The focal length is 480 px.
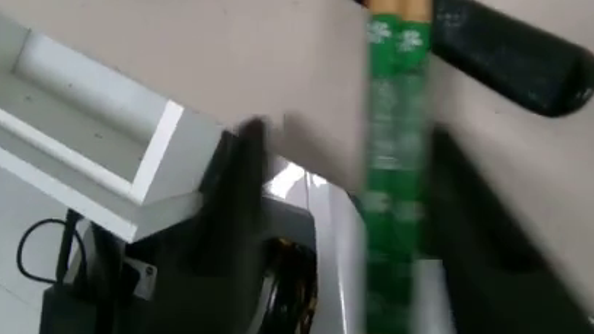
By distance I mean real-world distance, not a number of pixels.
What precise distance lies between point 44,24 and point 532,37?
144 mm

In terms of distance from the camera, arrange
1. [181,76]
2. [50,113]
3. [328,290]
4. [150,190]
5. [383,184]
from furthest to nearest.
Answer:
[328,290] → [50,113] → [150,190] → [181,76] → [383,184]

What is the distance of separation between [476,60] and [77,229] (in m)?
0.772

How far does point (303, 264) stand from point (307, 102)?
0.636 meters

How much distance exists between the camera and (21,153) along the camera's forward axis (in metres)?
0.451

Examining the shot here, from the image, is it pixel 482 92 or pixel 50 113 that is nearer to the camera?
pixel 482 92

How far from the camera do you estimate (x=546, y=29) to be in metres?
0.122

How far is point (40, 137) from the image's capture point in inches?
18.75

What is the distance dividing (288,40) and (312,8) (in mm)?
11

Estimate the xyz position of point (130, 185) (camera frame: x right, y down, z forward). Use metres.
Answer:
(-0.158, 0.018, 0.458)

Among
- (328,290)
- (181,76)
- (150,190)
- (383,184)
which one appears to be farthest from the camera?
(328,290)

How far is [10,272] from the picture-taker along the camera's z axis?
1.067 metres

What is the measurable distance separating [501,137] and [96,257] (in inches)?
28.03

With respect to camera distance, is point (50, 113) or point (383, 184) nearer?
point (383, 184)

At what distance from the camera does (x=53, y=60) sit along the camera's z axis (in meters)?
0.607

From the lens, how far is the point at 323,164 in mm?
137

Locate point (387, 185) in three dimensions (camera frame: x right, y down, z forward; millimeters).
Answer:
(20, 4, 107)

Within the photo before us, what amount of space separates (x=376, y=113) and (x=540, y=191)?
0.053m

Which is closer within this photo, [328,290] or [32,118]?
[32,118]

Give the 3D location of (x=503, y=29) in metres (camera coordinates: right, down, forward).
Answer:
(0.052, -0.034, 0.118)

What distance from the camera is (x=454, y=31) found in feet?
0.390

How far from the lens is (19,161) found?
44.2cm

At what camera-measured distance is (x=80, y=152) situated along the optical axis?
0.476 metres
